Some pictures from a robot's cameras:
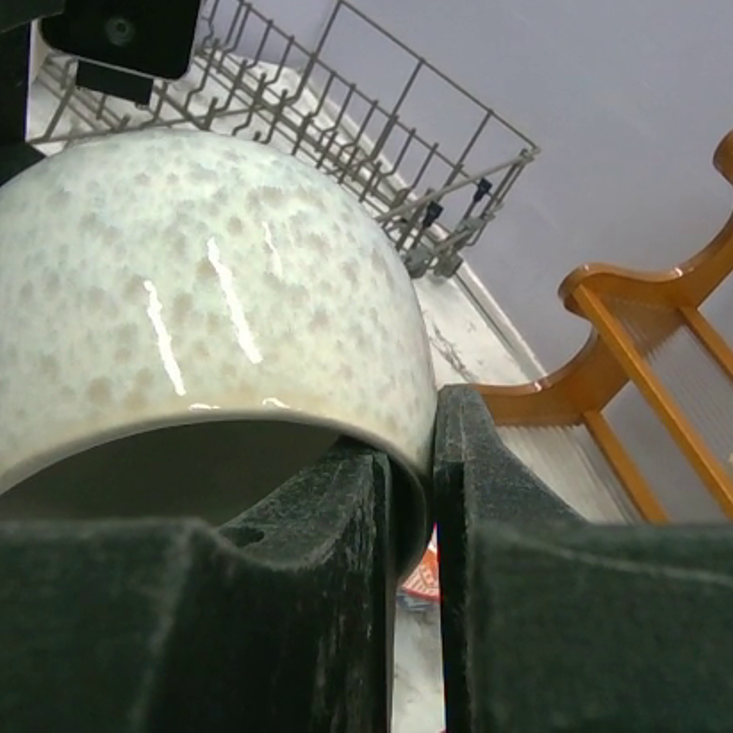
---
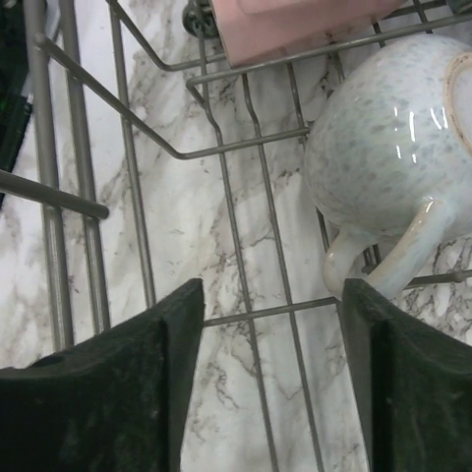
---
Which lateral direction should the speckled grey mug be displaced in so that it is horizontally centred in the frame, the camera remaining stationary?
left

